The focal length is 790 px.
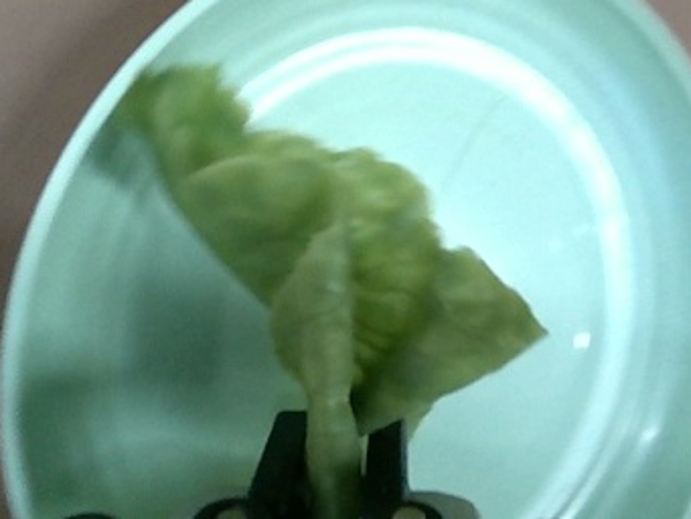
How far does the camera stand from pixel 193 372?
18.2cm

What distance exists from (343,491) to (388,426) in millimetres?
23

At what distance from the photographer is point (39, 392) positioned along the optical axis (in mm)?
164

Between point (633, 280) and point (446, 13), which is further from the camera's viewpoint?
point (633, 280)

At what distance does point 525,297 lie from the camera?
0.214 meters

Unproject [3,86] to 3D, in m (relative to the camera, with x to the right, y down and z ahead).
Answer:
(-0.069, -0.035, 0.161)

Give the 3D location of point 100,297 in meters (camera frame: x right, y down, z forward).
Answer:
(-0.052, 0.008, 0.171)

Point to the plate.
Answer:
(629, 98)

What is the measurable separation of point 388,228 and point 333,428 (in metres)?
0.037

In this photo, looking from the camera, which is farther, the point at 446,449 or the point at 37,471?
the point at 446,449

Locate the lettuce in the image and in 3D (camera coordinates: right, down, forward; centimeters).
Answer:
[347,262], at (0.1, 0.0, 14.0)

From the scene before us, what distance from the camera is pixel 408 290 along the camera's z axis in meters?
0.144

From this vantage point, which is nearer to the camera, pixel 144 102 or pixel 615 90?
pixel 144 102

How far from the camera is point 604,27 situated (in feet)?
0.657

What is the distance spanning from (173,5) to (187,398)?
0.088 metres

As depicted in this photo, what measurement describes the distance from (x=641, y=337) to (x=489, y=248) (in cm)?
5.9

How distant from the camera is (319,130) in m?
0.182

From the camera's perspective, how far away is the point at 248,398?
7.41 inches

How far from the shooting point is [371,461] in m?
0.144
